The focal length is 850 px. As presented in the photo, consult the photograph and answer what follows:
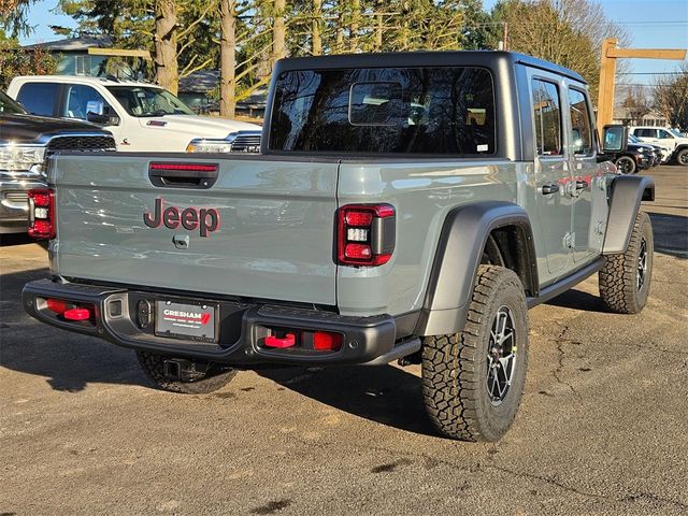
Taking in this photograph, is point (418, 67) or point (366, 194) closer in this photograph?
point (366, 194)

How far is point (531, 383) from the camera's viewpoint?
5.34 meters

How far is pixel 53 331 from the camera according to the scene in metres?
6.54

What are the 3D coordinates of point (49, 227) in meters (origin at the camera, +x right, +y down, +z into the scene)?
(-1.52, -0.16, 4.36)

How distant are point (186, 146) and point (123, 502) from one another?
8987 millimetres

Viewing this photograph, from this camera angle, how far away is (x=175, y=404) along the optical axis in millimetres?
4926

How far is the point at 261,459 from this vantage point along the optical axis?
4102 millimetres

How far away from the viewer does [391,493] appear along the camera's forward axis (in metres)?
3.70

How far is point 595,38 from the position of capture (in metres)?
46.8

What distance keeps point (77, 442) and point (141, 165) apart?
1.47m

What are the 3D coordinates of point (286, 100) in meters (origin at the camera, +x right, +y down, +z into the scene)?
(-0.39, -1.07, 5.72)

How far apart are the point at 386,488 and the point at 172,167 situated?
1.75 meters

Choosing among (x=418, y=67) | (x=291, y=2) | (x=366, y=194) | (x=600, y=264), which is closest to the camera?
(x=366, y=194)

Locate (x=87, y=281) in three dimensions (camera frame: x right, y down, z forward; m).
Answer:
(-1.30, 0.12, 4.29)

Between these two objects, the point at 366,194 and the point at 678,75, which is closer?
the point at 366,194

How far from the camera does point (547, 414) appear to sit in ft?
15.6

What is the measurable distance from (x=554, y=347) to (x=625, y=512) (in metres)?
2.74

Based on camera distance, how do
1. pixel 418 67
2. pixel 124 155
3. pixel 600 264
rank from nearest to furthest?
pixel 124 155, pixel 418 67, pixel 600 264

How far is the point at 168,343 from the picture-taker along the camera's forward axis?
3.95 m

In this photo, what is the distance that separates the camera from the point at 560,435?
440 centimetres

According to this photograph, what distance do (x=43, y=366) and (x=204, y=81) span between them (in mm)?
41975

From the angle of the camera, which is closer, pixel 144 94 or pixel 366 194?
pixel 366 194

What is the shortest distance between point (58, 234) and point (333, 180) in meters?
1.66
